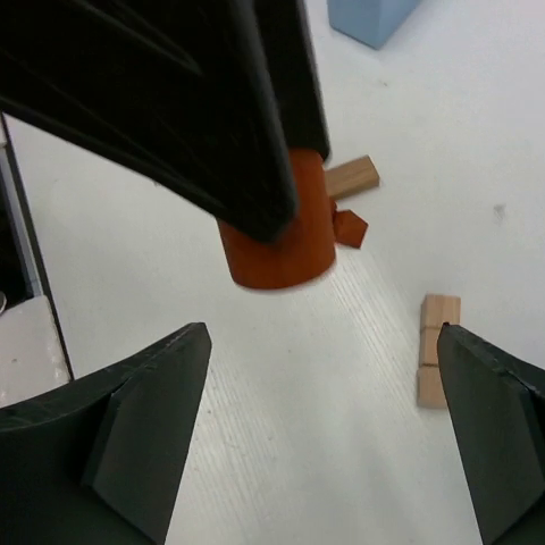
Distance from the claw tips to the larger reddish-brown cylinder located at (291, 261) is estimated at 4.7 cm.
